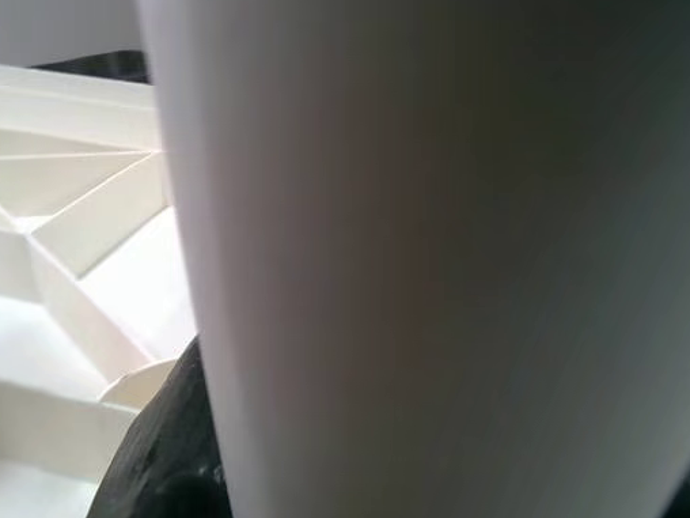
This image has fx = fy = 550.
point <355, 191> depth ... 4.5cm
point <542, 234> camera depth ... 4.4cm
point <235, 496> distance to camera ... 6.2cm
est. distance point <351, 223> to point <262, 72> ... 1.4cm
